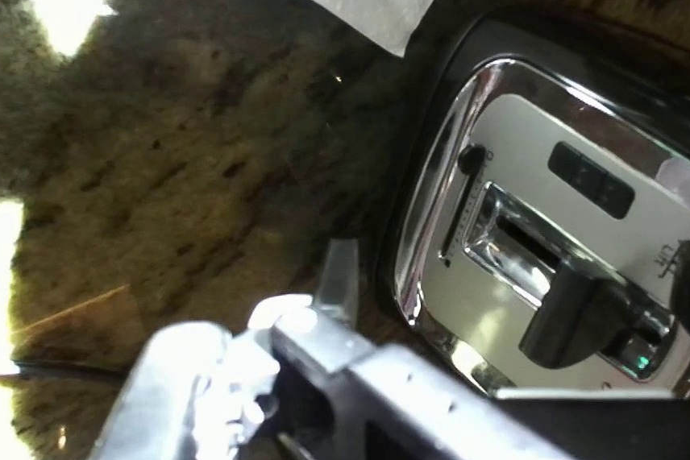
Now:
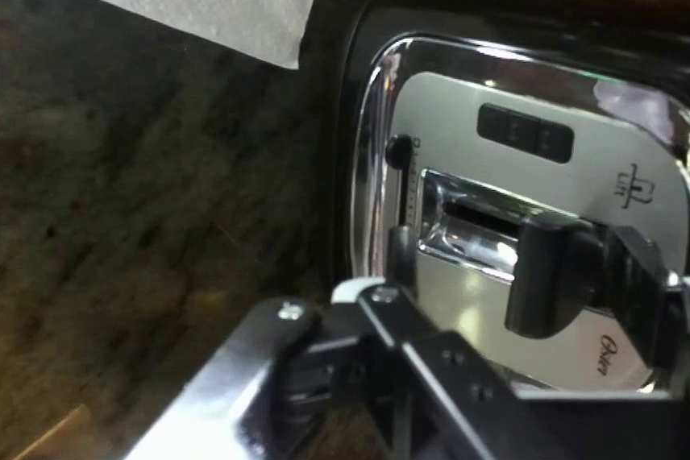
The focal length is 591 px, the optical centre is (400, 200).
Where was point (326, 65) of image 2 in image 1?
[428, 60]
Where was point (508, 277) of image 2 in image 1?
[535, 302]
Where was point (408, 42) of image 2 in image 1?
[509, 62]
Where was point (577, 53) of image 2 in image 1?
[661, 121]
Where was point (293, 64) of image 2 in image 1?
[400, 52]
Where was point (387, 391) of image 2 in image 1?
on the gripper
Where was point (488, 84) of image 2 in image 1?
[570, 125]
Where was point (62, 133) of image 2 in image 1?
[189, 63]
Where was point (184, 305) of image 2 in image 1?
[246, 236]
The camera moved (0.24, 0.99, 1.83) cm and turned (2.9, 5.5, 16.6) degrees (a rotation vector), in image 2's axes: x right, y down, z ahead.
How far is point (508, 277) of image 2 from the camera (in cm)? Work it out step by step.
Match in image 1: (535, 302)
Lens distortion: small
With the camera's turn undone = (535, 302) rotated by (-2.9, -5.5, -16.6) degrees = (505, 296)
Parallax in y = 296 - 277 = 19 px
Pixels from centre = 296 - 200 = 96 px
Depth = (focal length * move down - pixels from centre * move ahead) / parallax = (591 * 0.99 - 96 * 1.83) / 19 = (585.09 - 175.68) / 19 = 409.41 / 19 = 21.5 cm
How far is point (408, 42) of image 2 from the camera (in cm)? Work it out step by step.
Match in image 1: (509, 62)
Lens distortion: small
With the camera's turn undone = (509, 62) rotated by (-2.9, -5.5, -16.6) degrees = (412, 77)
Parallax in y = 77 - 42 = 35 px
Pixels from centre = 77 - 200 = -123 px
Depth = (focal length * move down - pixels from centre * move ahead) / parallax = (591 * 0.99 - (-123) * 1.83) / 35 = (585.09 - (-225.09)) / 35 = 810.18 / 35 = 23.1 cm
